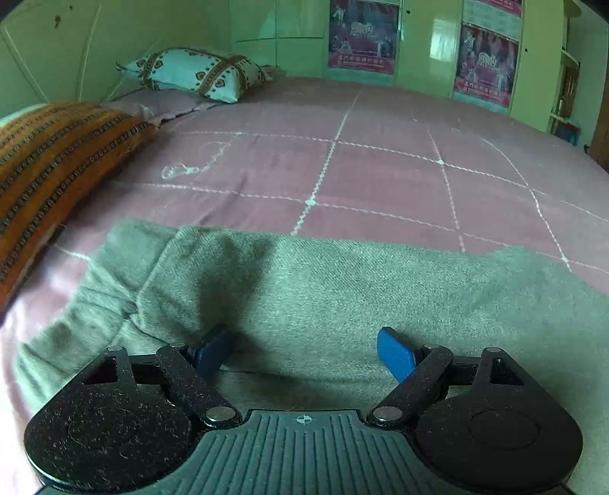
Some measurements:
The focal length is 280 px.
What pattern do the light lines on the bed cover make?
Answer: A grid of large squares
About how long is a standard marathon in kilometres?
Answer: About 42 kilometres
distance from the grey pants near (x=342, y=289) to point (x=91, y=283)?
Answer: about 14.6 cm
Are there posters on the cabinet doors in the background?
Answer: Yes, there are
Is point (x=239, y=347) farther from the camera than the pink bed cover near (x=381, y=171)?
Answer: no
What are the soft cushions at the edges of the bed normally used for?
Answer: Resting your head
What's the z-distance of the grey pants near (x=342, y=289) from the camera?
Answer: about 16.4 cm
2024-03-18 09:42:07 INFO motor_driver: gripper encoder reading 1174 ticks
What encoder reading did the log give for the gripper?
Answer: 1174 ticks
